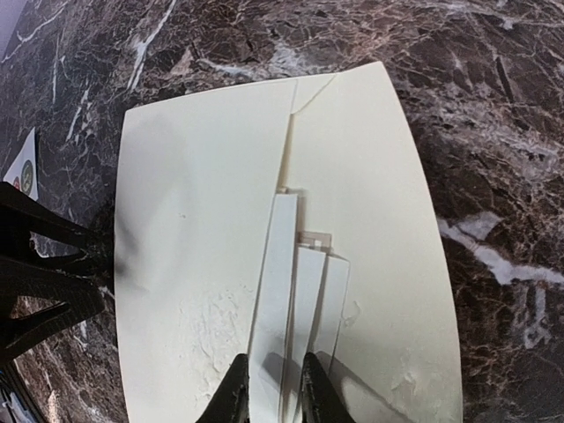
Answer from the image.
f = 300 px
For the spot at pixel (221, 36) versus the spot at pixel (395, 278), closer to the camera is the spot at pixel (395, 278).
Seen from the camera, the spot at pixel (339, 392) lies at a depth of 90 mm.
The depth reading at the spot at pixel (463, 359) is 76 mm.
